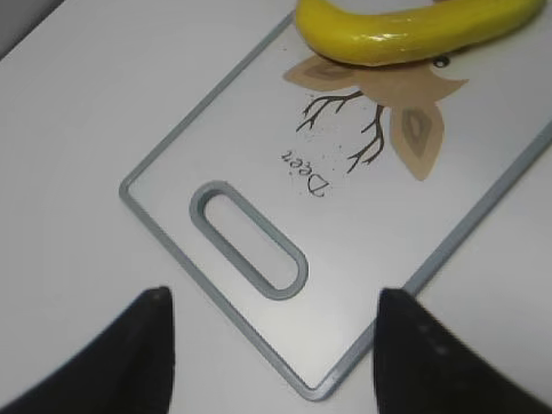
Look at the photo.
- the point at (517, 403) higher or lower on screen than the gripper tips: Lower.
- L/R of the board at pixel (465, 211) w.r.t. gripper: Right.
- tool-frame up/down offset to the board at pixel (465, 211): Down 0.078 meters.
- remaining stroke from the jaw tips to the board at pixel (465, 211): 0.244 meters.
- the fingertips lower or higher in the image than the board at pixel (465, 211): Lower.
